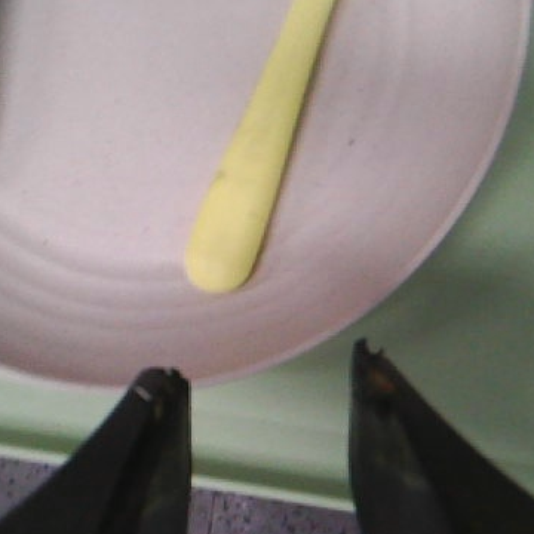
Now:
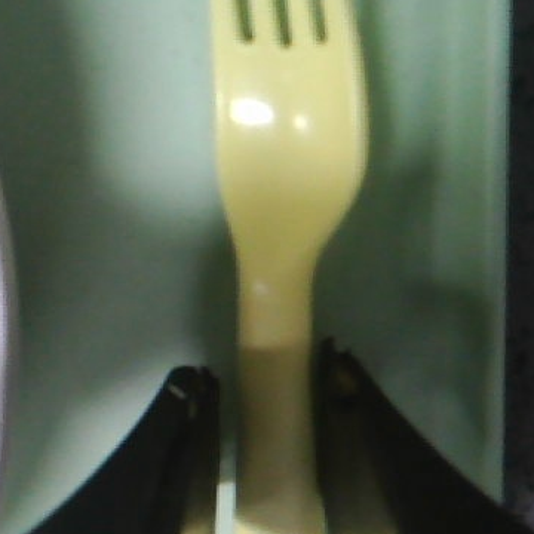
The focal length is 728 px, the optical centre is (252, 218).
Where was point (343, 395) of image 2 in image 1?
on the gripper
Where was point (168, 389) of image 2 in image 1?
on the gripper
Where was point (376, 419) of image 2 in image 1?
on the gripper
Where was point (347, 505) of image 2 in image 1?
on the gripper
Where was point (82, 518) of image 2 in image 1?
on the gripper
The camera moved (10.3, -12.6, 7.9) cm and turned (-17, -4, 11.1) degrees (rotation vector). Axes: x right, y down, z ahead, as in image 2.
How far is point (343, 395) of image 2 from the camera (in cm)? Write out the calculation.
In image 1: it moves with the camera, so can't triangulate
Depth by eye ≈ 9.9 cm
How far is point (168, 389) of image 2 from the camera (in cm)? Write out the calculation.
In image 1: it moves with the camera, so can't triangulate
Depth by eye ≈ 10.3 cm
